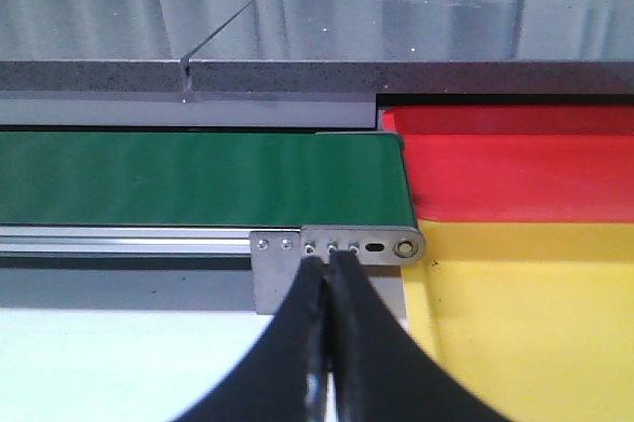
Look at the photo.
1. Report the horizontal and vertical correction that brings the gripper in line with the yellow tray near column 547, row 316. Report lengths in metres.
Roughly 0.145 m right and 0.160 m down.
